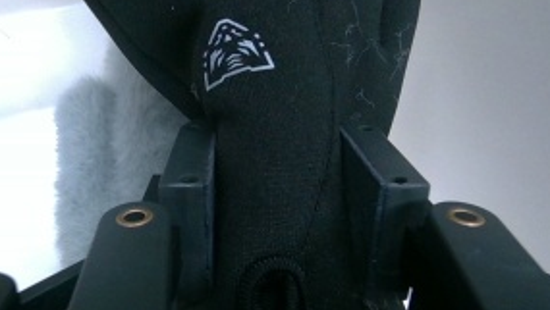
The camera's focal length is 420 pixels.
Q1. When you look at this photo, can you tell me which of the two, pixel <280, 178> or pixel <10, 95>, is positioned farther away from the camera that took it? Reply in plain English.
A1. The farther one is pixel <10, 95>.

Q2. When you look at this photo, can you tell me which of the two, pixel <425, 255> or pixel <74, 208>, is positioned farther away from the camera that took it? Reply in plain English.
A2. The farther one is pixel <74, 208>.

Q3. From the camera, how far is pixel <305, 14>? Reply in plain English.
A3. Looks like 0.101 metres.

Q4. Checking: how far is pixel <321, 216> from my camera right now? Reply in plain English.
A4. About 0.092 metres.

Q5. How much distance lies between pixel <74, 208> and pixel <354, 81>, point to point? Reply in plain English.
A5. Roughly 0.142 metres in a straight line.

Q6. Can you tell how far pixel <354, 81> is from the camera? Reply in plain English.
A6. 0.108 metres.

Q7. Give an estimate of the distance between pixel <10, 95> and pixel <321, 216>. Reply in plain English.
A7. Around 0.173 metres, point to point.

